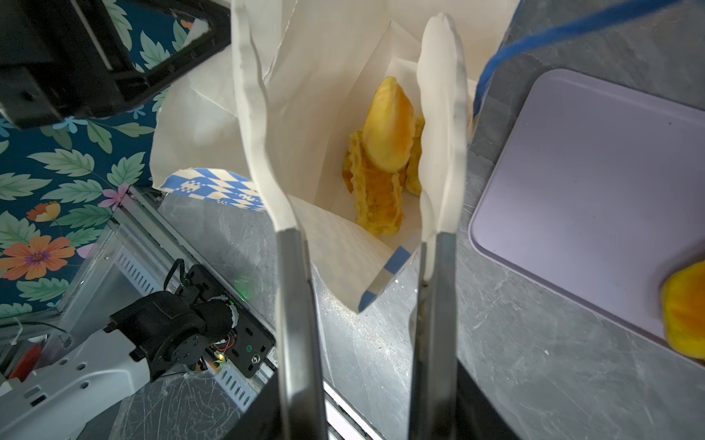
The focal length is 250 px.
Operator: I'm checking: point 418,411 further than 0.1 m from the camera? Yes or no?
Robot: No
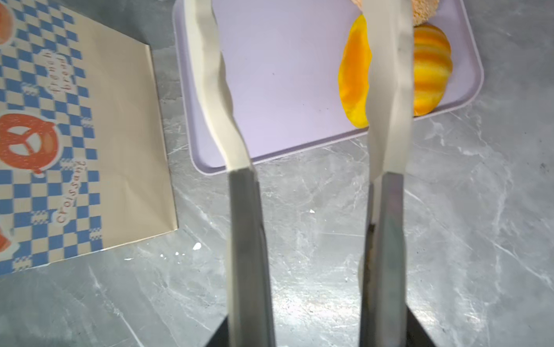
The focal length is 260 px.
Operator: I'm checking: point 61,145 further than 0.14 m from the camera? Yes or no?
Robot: Yes
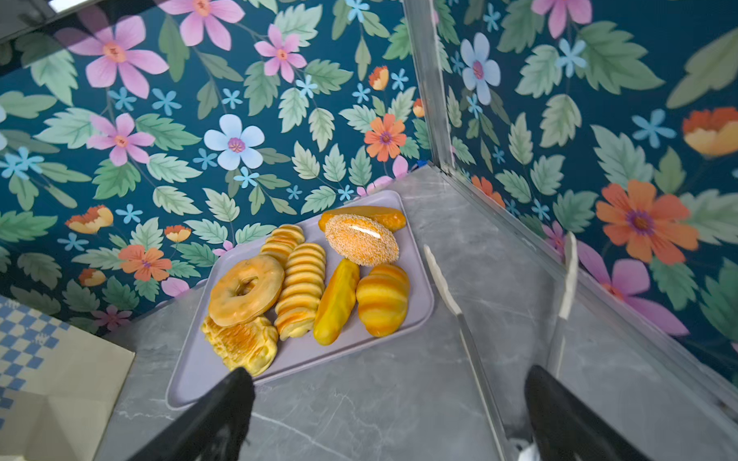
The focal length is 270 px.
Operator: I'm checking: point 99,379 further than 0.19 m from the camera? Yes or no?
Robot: Yes
